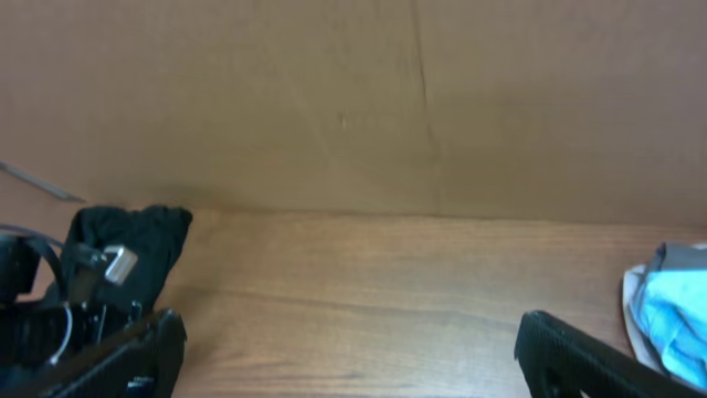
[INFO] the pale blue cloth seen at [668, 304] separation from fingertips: 41.7 cm
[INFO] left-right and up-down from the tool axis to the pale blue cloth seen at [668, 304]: 31.7 cm to the right, 17.3 cm down
